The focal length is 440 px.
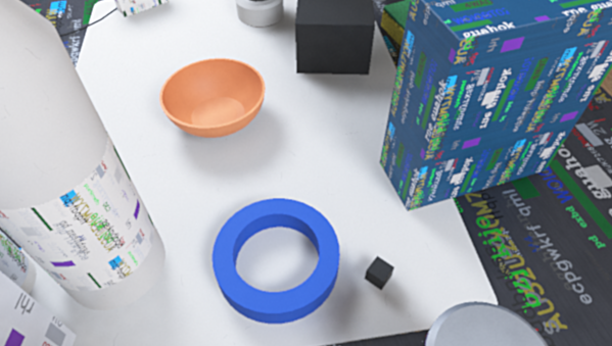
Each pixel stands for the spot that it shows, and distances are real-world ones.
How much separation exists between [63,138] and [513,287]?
14.64 inches

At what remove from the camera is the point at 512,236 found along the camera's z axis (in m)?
0.428

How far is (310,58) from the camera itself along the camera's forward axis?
0.556 m

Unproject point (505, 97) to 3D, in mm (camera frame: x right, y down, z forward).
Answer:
(157, -60, 349)

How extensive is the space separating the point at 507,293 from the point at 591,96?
0.189 m

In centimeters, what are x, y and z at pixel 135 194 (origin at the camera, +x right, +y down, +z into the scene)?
(-13.2, 1.6, 34.3)

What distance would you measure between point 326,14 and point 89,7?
398 mm

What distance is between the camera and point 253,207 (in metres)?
0.419

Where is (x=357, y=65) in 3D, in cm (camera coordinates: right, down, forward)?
(6.5, -13.7, 56.3)

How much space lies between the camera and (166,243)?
42.3 cm

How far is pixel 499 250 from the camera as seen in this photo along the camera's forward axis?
41.9 centimetres

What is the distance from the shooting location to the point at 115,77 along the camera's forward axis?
1.886 ft

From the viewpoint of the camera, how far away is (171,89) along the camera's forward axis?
1.674ft

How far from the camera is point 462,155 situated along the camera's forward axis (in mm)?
395

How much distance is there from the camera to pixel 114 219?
0.316 meters
